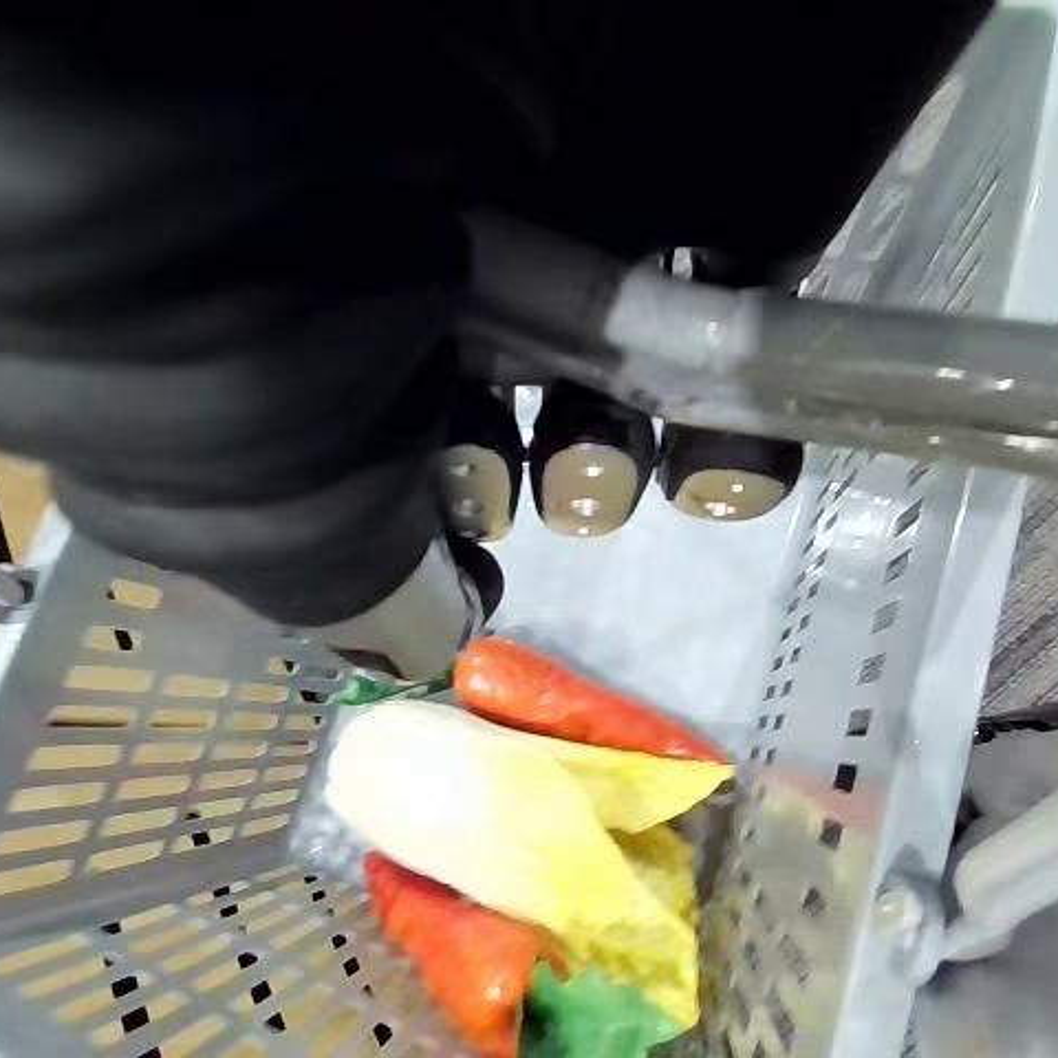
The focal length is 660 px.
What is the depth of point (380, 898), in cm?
29.7
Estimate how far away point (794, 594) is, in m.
0.272
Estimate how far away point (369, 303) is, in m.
0.056
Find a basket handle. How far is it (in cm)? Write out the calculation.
Location: (878, 380)
Endpoints: (814, 441), (839, 302)
Size in pixels = √((839 − 814)² + (441 − 302)²) = 141 px
Real size ≈ 1.3 cm
Distance from the camera = focal length × real size / size in pixels = 660 × 1.3 / 141 = 6.1 cm
